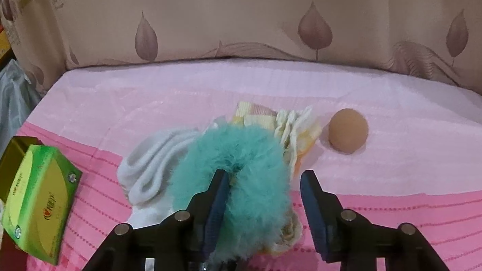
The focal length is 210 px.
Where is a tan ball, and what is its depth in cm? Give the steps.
Location: (348, 136)
Opposite edges: (338, 152), (356, 110)
Apparent size = √((356 - 338)² + (152 - 110)²) = 46 px
Real size ≈ 4.5 cm
Depth = focal length · real size / apparent size = 210 · 4.5 / 46 = 20.5 cm
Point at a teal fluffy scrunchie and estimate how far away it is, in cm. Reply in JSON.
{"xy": [238, 180], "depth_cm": 10.7}
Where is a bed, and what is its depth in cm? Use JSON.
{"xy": [419, 163], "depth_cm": 18.9}
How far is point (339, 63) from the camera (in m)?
0.31
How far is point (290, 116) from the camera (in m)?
0.16
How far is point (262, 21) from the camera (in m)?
0.28
